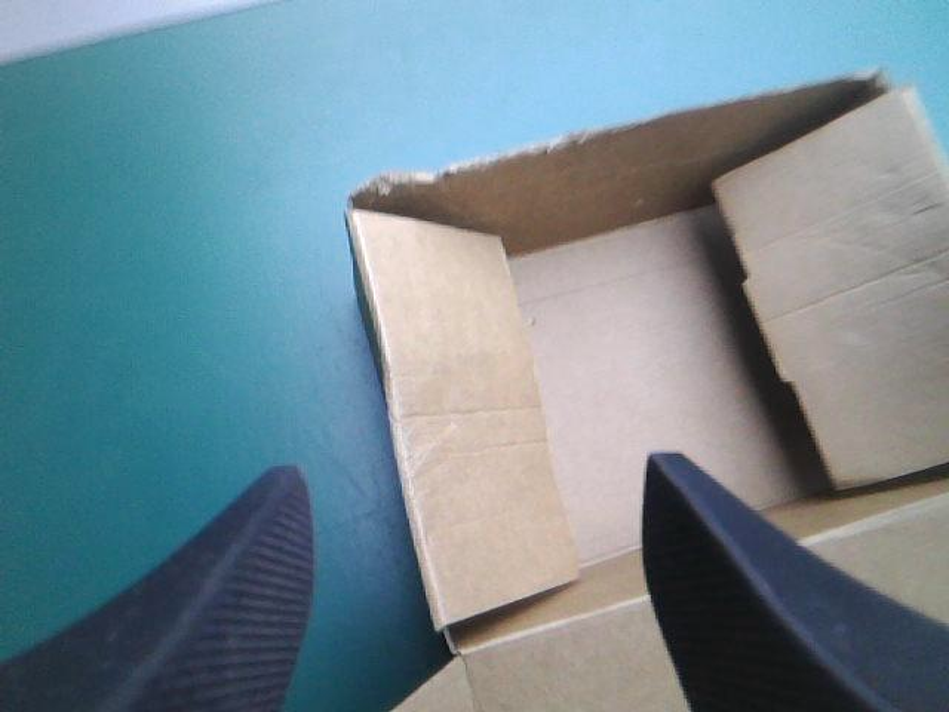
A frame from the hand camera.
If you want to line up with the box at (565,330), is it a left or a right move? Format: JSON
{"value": "right"}
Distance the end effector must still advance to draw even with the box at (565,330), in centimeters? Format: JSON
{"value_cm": 30.0}
